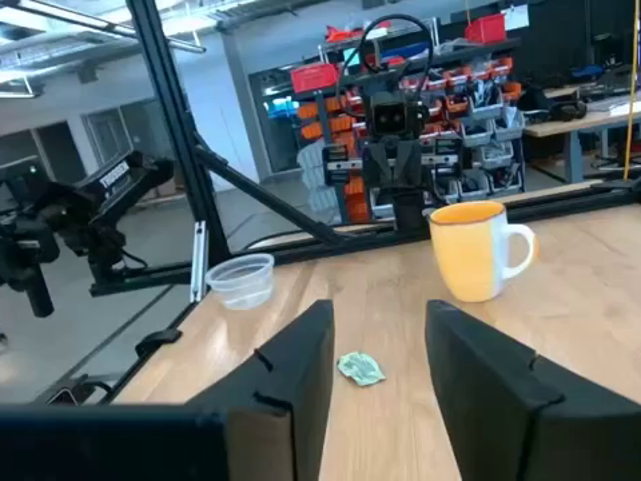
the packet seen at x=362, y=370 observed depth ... 1.4 ft
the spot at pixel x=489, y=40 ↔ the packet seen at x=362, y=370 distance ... 7.8 ft
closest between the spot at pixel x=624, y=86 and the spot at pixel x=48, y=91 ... the spot at pixel x=624, y=86
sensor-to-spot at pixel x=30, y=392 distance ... 8.4 ft
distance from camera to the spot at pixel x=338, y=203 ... 9.5 ft
